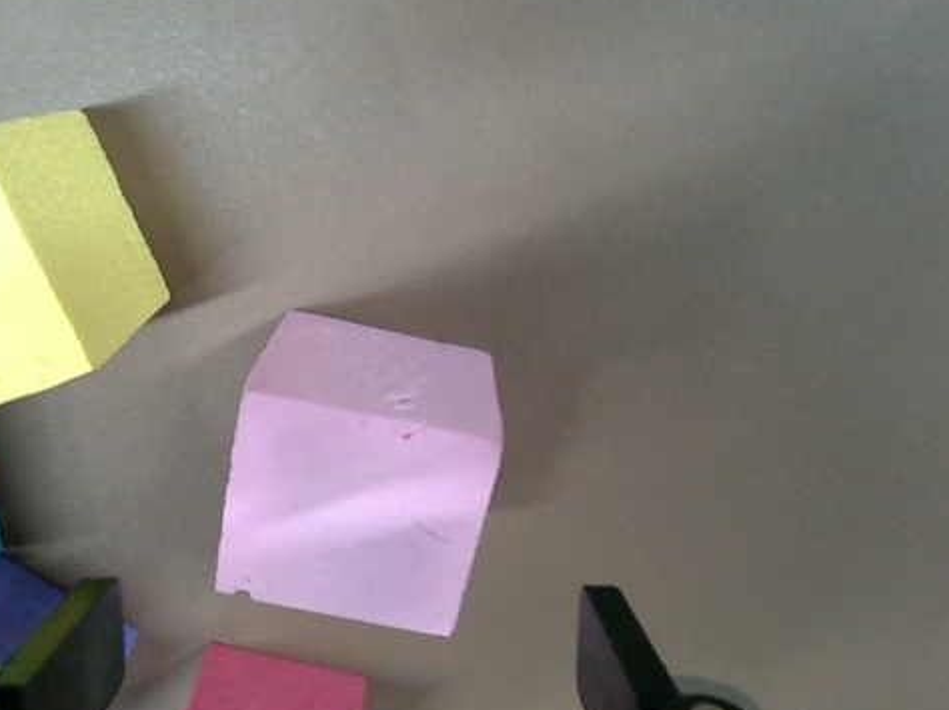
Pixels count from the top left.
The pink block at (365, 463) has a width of 6.3 cm.
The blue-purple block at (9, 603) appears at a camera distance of 25.9 cm.
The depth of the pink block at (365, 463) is 18.8 cm.
